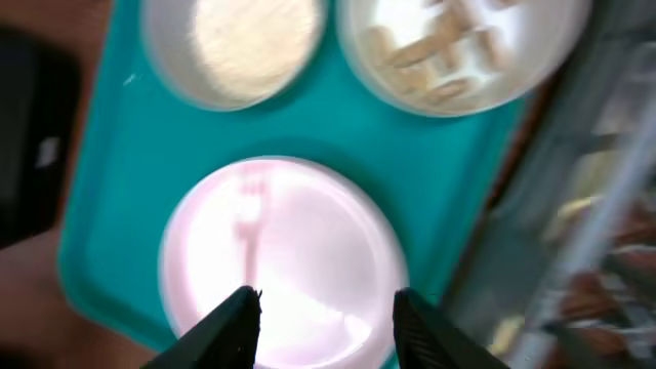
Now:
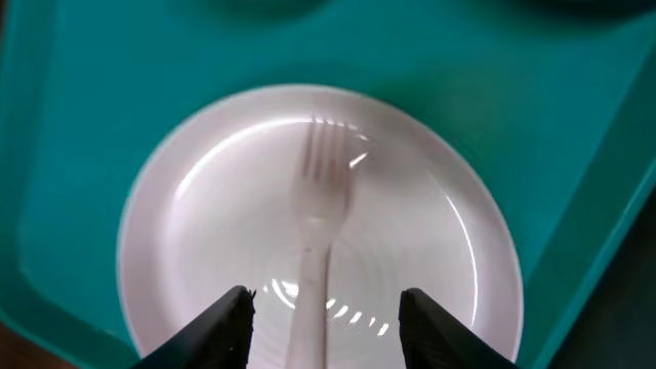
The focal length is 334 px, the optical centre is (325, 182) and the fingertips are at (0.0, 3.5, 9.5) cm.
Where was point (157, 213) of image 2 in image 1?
[181, 236]
